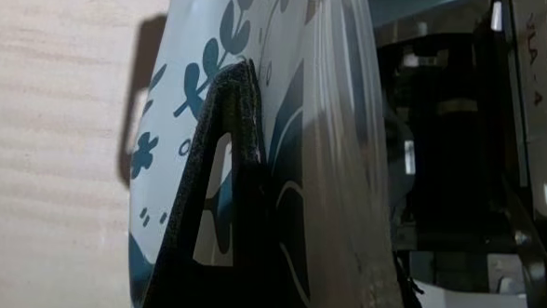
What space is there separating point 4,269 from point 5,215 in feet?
0.073

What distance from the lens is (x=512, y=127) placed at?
45.2cm

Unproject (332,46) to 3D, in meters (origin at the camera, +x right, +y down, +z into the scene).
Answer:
(0.007, -0.013, 0.072)

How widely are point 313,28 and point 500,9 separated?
16.65 inches

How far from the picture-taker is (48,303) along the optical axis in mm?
244

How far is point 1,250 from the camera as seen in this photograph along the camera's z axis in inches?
9.69

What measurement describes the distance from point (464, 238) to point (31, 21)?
0.672 meters

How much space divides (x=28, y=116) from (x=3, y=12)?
0.173ft

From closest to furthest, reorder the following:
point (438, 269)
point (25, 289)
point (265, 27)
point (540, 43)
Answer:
point (265, 27)
point (25, 289)
point (540, 43)
point (438, 269)

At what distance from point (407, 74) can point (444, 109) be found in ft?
0.251

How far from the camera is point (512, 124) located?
0.452 m

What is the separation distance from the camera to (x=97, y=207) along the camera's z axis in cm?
25.1

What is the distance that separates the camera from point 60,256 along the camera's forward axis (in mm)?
247

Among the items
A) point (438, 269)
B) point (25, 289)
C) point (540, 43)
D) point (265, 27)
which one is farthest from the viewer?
point (438, 269)

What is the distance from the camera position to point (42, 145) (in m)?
0.254

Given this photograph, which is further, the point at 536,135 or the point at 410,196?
the point at 410,196

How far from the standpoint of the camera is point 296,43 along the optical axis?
85mm

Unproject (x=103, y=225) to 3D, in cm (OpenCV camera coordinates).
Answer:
(-7.2, 3.0, 25.1)

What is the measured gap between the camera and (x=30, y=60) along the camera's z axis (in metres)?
0.260

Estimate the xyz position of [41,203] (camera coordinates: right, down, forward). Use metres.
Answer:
(-0.099, 0.021, 0.250)

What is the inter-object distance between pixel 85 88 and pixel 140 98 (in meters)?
0.026

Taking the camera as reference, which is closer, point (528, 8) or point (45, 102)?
point (45, 102)

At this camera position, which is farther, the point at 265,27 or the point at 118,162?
the point at 118,162
